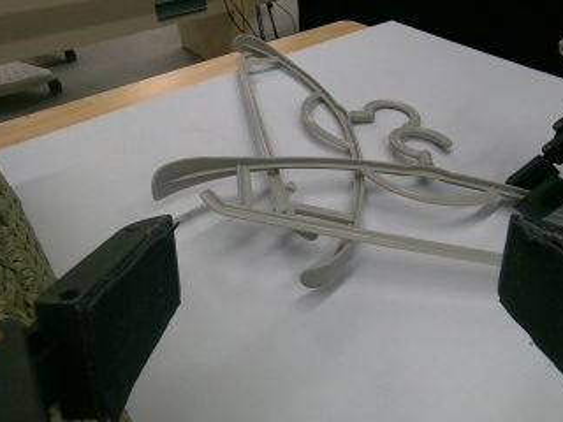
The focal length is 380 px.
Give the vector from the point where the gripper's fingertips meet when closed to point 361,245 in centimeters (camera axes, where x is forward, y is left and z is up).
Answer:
(17.5, -4.6, -1.9)

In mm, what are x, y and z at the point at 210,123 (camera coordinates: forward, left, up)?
(413, 76, 93)

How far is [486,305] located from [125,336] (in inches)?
9.64

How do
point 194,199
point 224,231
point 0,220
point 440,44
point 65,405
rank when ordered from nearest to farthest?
point 65,405 < point 0,220 < point 224,231 < point 194,199 < point 440,44

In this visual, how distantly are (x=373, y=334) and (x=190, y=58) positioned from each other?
6.412ft

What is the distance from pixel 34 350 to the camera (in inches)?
2.45

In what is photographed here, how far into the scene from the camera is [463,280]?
263 millimetres

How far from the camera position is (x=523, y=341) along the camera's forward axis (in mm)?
229

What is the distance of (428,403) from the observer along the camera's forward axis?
8.08 inches

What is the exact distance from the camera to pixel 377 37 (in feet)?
1.957

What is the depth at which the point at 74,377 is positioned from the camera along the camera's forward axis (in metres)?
0.065

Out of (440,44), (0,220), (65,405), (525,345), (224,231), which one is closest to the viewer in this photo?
(65,405)

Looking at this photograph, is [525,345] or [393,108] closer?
[525,345]

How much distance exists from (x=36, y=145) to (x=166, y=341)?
0.888ft

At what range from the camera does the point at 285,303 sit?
0.253 m

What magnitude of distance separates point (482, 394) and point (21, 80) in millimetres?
1894

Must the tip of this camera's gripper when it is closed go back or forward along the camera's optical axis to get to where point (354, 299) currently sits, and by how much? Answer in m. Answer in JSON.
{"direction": "forward", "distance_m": 0.141}

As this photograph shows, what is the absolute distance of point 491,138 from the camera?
392mm

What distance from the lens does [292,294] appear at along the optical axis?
258 millimetres

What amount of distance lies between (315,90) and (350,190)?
17.6 cm

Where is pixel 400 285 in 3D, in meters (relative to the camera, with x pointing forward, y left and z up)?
(0.262, -0.083, -0.052)

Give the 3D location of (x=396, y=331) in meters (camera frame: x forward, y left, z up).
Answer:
(0.236, -0.073, -0.076)

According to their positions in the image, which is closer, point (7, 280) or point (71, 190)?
point (7, 280)

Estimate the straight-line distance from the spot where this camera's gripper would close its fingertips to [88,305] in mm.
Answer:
68

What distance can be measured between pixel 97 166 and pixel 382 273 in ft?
0.894

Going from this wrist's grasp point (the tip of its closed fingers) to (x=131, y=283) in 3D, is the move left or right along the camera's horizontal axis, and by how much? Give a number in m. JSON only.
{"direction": "left", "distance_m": 0.045}

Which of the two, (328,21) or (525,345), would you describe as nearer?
(525,345)
